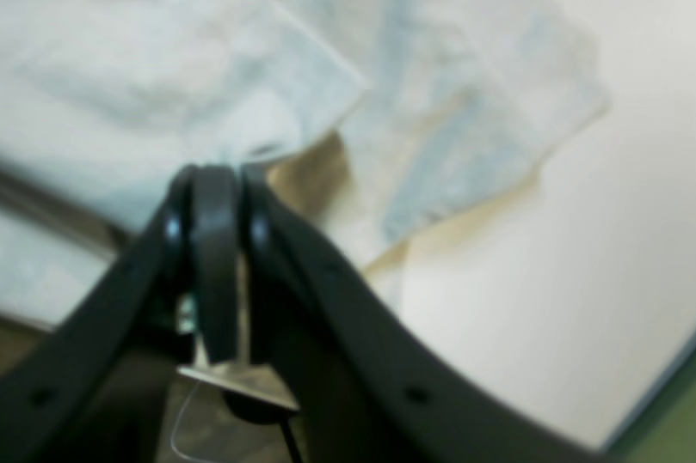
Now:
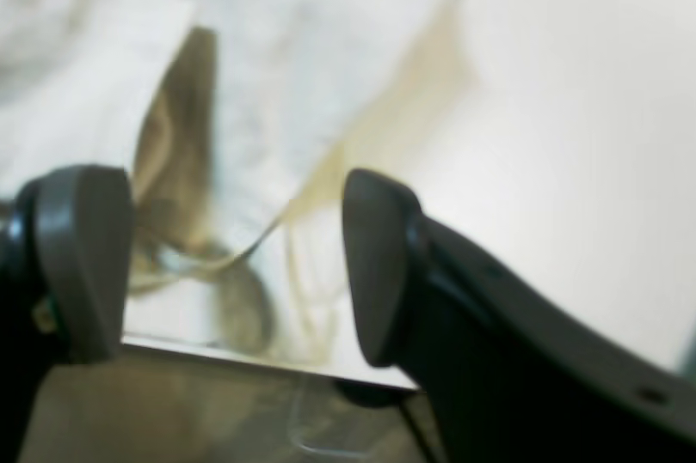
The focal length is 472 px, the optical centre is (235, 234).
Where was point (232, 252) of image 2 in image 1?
hidden
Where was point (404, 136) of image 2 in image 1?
[473, 214]
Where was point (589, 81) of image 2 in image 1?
[621, 203]
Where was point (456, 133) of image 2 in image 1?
[513, 222]
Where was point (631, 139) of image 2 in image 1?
[634, 258]
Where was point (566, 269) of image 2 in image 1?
[558, 357]
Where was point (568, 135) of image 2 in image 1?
[593, 244]
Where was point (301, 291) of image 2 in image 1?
hidden
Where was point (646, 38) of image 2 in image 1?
[669, 179]
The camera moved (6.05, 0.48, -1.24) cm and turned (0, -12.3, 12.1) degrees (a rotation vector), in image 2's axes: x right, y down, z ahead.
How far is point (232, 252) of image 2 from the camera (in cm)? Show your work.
In image 1: hidden, so can't triangulate
Estimated depth ≈ 17.1 cm
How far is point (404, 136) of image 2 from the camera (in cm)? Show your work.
In image 1: (473, 214)
Lens distortion: small
With the camera's turn undone = (473, 214) rotated by (0, 12.3, -12.1) degrees = (606, 143)
Shift in x = 606 - 404 = 202 px
Pixels from centre = 606 - 235 = 371 px
Depth = (focal length · move right - pixels from centre · move ahead) / shift = (472 · 6.05 - 371 · (-1.24)) / 202 = (2855.6 - (-460.04)) / 202 = 3315.64 / 202 = 16.4 cm
